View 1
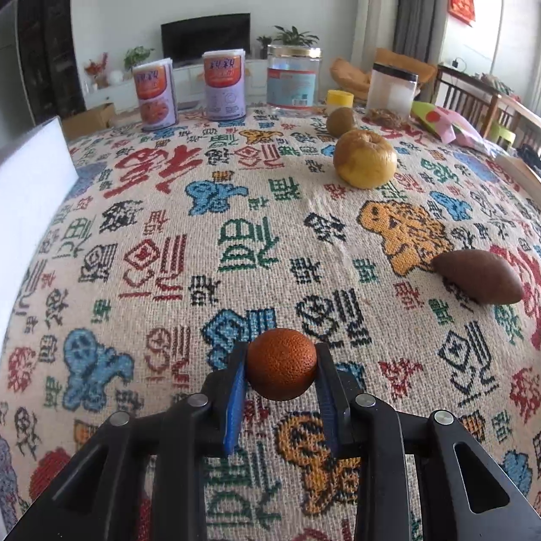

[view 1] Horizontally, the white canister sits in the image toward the right.
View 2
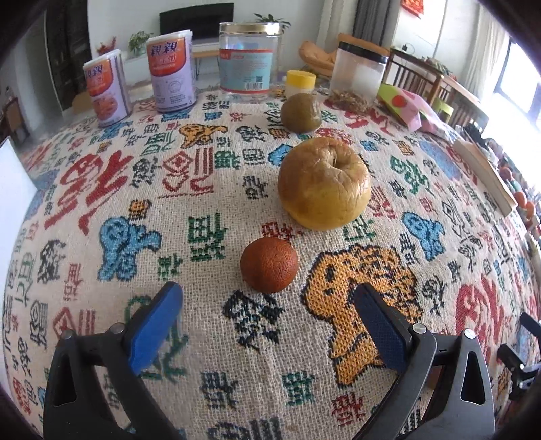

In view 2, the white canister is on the left.
